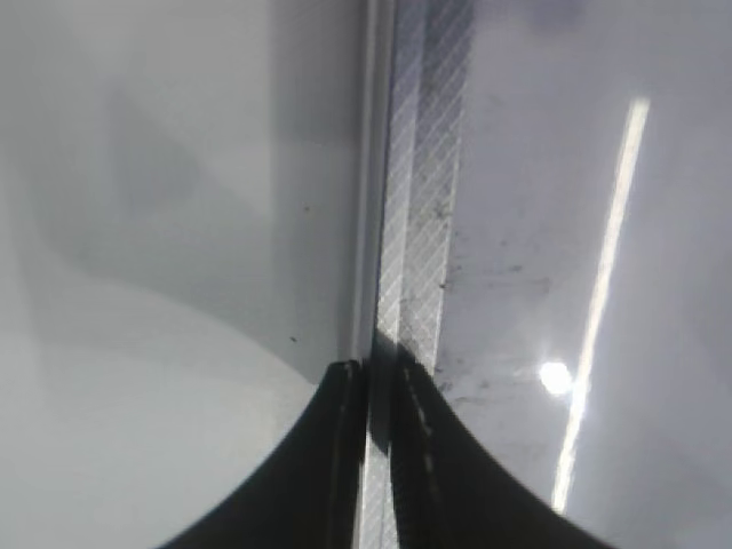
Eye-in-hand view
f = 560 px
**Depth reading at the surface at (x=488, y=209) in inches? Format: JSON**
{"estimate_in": 4.7}

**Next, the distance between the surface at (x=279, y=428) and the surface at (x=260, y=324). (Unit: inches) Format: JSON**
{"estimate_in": 1.1}

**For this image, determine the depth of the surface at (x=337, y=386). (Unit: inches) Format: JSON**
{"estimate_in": 4.1}

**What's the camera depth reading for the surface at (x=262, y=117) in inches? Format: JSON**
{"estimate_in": 4.2}

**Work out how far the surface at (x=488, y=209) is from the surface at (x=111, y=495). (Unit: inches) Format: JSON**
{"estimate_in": 4.1}

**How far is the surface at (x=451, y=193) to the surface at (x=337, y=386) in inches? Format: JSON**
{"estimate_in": 1.8}

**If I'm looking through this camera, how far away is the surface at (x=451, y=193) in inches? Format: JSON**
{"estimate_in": 4.5}

